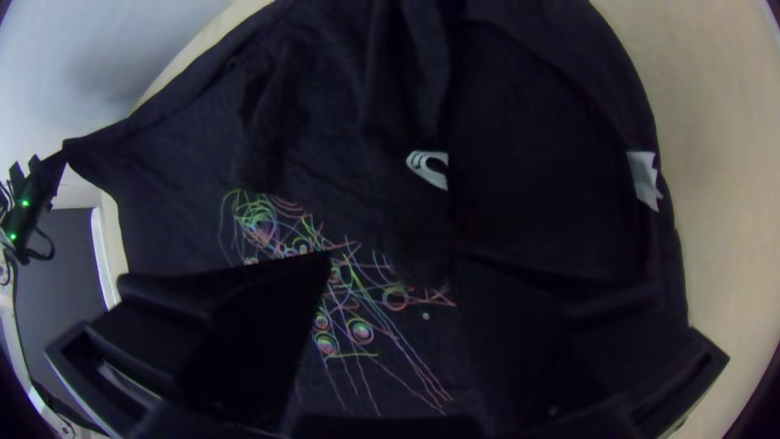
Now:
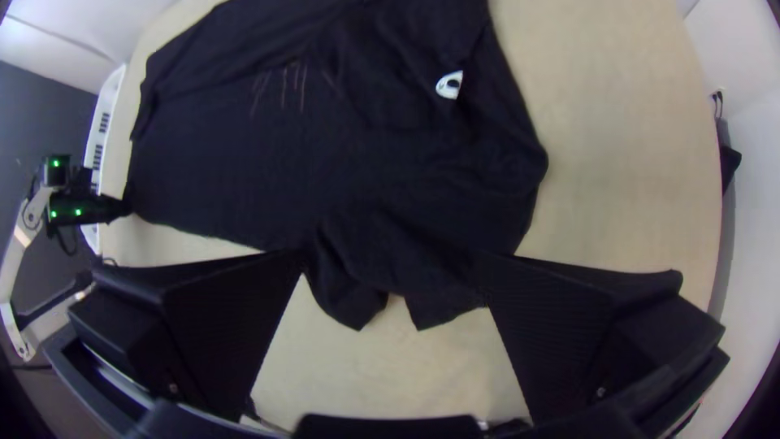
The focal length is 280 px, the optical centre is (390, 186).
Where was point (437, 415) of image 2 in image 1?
out of view
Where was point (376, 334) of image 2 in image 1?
out of view
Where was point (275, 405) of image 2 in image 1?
out of view
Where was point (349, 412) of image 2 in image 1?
out of view
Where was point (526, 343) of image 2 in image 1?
on the gripper
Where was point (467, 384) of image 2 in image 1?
out of view
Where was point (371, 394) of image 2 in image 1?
out of view
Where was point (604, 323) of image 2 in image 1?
on the gripper
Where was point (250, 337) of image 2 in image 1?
on the gripper
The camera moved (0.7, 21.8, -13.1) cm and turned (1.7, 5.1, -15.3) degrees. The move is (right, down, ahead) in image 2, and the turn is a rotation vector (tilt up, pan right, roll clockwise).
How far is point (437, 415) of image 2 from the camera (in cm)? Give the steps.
In image 1: out of view, so can't triangulate
Estimated depth ≈ 21.1 cm
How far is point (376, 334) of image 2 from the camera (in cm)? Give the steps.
In image 1: out of view, so can't triangulate
Estimated depth ≈ 23.7 cm
